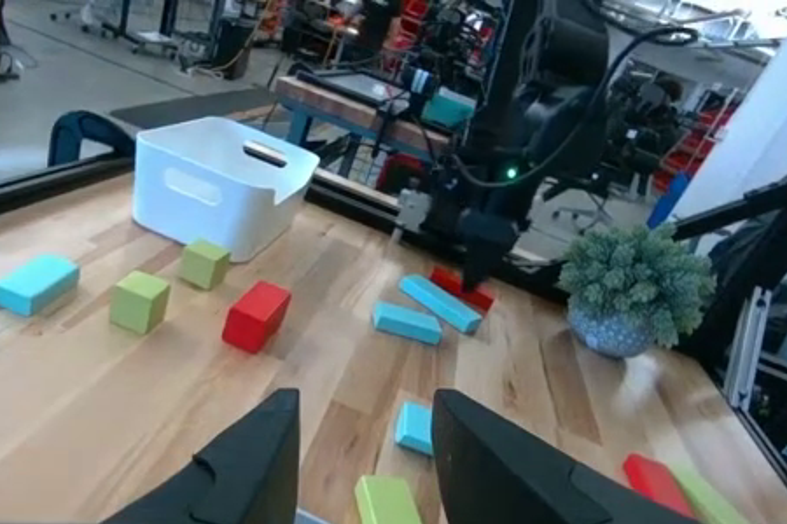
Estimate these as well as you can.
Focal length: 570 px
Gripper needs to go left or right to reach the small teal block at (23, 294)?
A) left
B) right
A)
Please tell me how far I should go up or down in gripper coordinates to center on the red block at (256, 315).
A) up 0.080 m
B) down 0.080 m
B)
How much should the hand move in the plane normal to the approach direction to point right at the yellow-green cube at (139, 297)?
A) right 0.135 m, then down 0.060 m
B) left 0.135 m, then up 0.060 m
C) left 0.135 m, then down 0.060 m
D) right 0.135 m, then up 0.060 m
C)
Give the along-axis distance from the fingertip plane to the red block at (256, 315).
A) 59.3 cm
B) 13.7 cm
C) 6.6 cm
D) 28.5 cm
D)
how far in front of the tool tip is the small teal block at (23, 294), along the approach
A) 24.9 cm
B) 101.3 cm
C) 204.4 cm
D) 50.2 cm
A)
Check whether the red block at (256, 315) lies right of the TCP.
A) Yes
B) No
B)
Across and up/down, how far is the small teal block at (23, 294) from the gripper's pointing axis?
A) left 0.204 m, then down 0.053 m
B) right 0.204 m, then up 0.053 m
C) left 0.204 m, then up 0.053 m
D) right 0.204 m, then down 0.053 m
A)
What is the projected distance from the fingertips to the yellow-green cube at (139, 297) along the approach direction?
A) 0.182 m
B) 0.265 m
B)
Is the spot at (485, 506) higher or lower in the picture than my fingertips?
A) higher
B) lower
B)
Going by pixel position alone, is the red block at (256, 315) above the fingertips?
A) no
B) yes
B)
